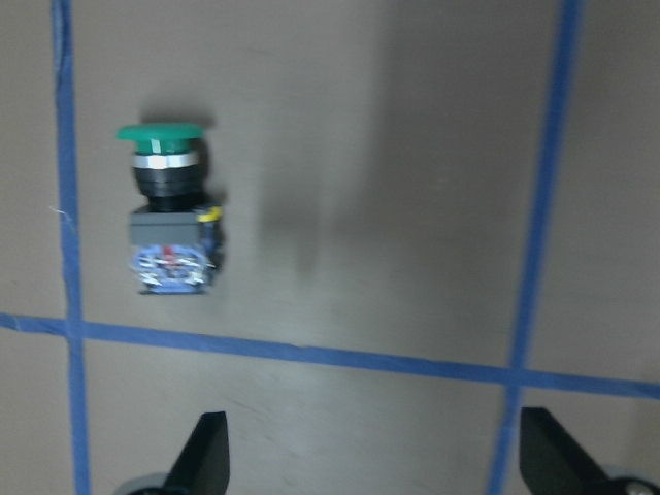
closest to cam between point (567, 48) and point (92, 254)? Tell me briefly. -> Of point (567, 48) and point (92, 254), the lower depth value goes to point (567, 48).
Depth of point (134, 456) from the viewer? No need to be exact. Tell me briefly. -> Relative to the camera, point (134, 456) sits at a depth of 26 cm.
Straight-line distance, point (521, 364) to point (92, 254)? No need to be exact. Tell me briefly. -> The direct distance between point (521, 364) and point (92, 254) works out to 22 cm.
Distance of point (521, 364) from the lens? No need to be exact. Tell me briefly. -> The range from the camera to point (521, 364) is 24 cm.
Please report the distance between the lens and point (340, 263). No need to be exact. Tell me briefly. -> The depth of point (340, 263) is 23 cm.
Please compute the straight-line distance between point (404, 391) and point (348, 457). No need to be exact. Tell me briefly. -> Measured point to point, point (404, 391) and point (348, 457) are 5 cm apart.
